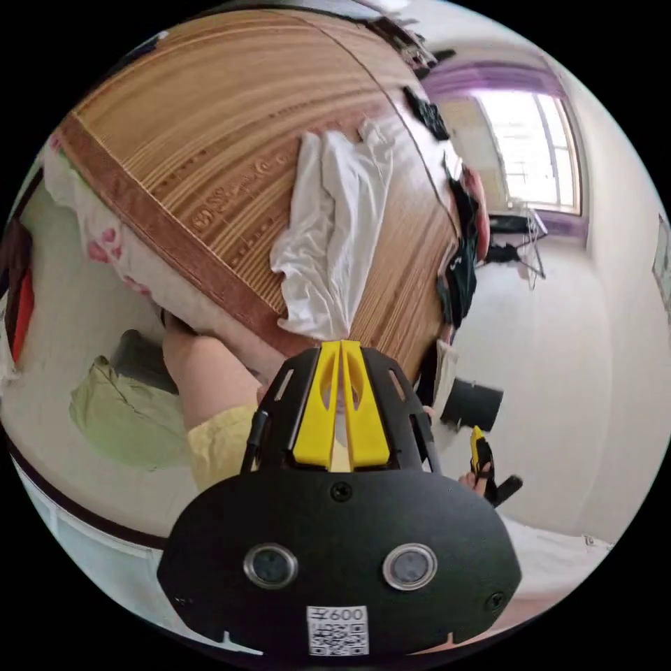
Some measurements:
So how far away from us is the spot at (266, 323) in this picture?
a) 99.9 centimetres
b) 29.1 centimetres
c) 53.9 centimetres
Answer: c)
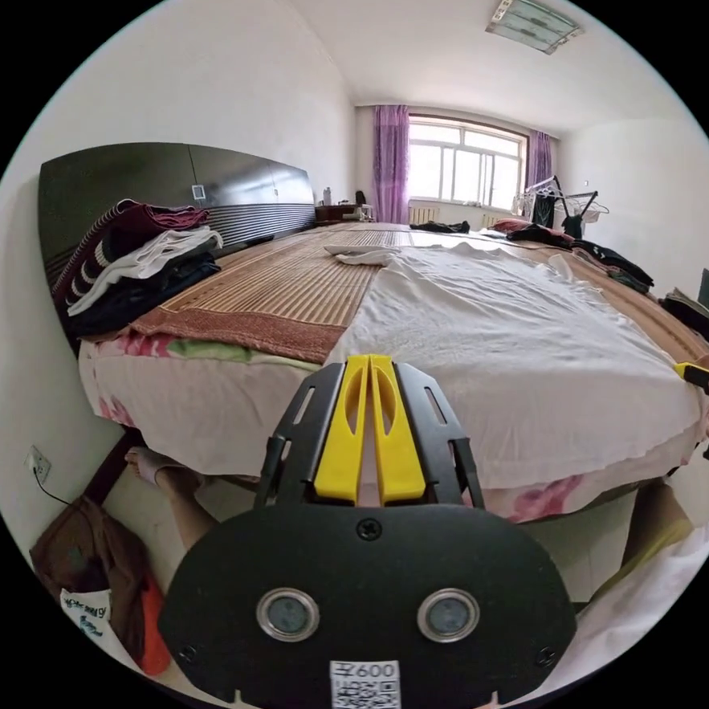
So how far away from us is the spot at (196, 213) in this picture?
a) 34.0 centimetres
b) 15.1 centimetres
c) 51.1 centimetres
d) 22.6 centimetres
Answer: c)
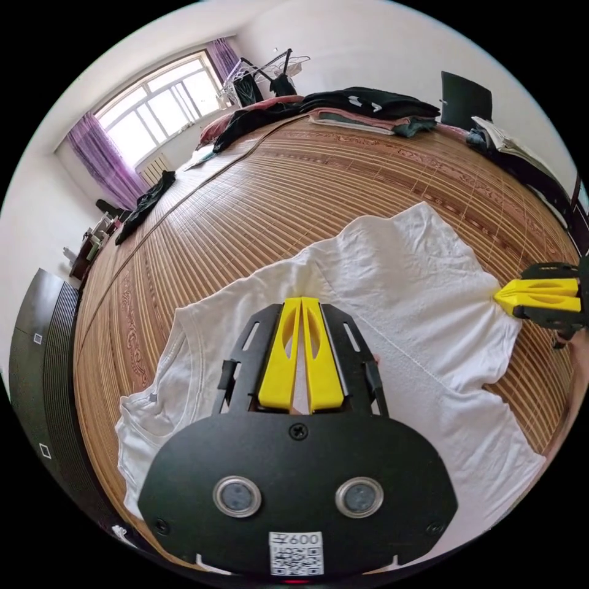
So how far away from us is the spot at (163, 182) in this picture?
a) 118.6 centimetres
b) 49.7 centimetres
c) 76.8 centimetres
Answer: c)
